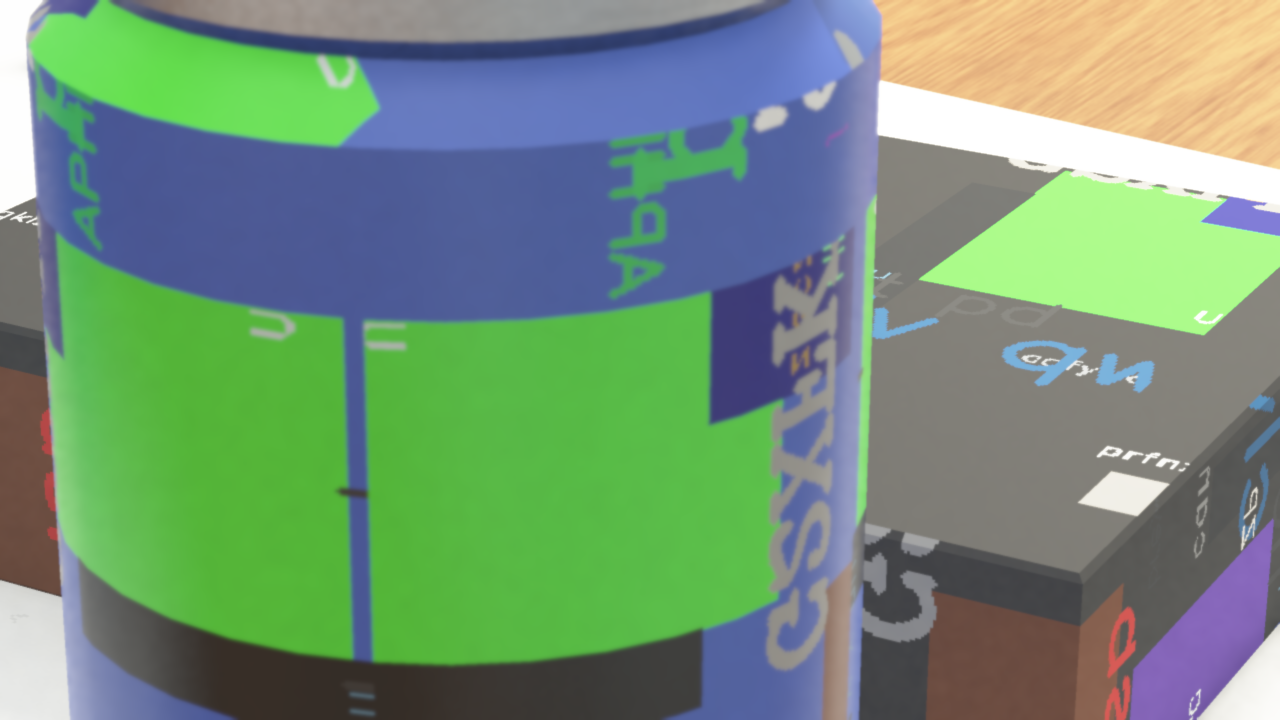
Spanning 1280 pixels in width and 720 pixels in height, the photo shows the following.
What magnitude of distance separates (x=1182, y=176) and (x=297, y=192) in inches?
14.47

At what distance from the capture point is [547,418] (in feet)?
0.79

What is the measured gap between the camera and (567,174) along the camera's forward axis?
0.23 m

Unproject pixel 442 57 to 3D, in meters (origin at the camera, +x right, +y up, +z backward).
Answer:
(-0.014, 0.021, -0.234)

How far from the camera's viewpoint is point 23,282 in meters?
0.43

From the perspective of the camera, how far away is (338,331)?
0.24 meters

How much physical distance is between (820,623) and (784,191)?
0.04 meters

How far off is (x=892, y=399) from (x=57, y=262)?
6.19 inches

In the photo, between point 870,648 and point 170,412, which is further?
point 870,648

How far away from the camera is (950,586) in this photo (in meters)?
0.36

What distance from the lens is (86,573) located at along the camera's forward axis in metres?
0.26

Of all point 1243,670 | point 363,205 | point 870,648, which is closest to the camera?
point 363,205

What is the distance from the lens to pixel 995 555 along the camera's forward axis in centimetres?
35.4

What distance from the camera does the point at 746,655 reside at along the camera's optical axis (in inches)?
10.10

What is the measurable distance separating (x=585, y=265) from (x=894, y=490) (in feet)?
0.45

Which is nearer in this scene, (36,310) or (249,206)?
(249,206)

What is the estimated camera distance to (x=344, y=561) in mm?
244

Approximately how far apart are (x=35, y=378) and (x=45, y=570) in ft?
0.09

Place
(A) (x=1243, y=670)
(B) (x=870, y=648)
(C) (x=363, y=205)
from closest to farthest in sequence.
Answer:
1. (C) (x=363, y=205)
2. (B) (x=870, y=648)
3. (A) (x=1243, y=670)

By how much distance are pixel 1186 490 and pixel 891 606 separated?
0.125ft

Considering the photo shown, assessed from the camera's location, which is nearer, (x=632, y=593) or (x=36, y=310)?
(x=632, y=593)

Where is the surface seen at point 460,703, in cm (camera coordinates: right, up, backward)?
(-1.3, -2.6, -24.8)

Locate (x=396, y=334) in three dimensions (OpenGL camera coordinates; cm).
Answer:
(-1.7, 0.2, -23.7)
